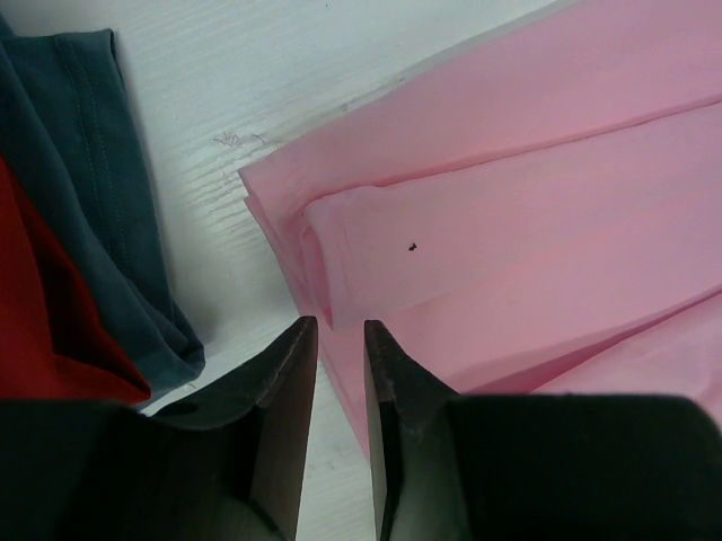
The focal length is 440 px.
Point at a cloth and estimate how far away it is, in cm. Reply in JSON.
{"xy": [502, 209], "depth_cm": 19.7}
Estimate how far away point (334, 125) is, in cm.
18.6
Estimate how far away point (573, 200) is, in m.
0.20
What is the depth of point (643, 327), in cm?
22.0
